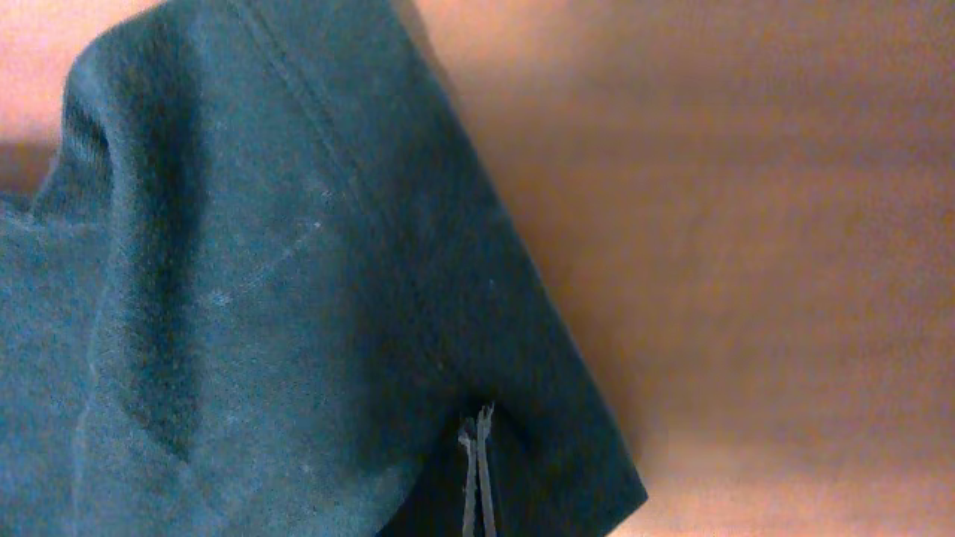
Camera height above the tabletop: 9.5 centimeters
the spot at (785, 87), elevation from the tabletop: 0.0 centimeters
